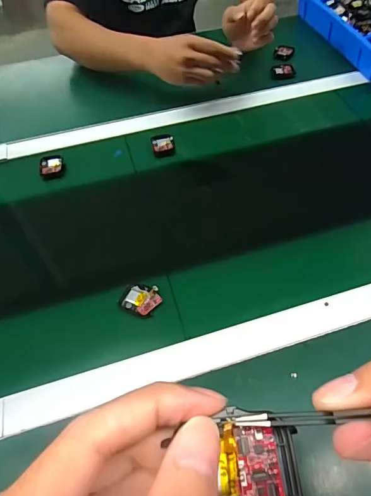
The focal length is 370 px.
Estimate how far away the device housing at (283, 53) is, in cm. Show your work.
Opposite edges: (272, 53), (294, 53)
Physical span ≈ 4.7 cm
Span in pixels = 294 - 272 = 22 px
Depth = focal length × physical span / span in pixels = 370 × 4.7 / 22 = 79.0 cm
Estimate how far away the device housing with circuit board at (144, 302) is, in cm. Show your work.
Opposite edges: (120, 300), (162, 300)
Physical span ≈ 5.2 cm
Span in pixels = 162 - 120 = 42 px
Depth = focal length × physical span / span in pixels = 370 × 5.2 / 42 = 45.8 cm
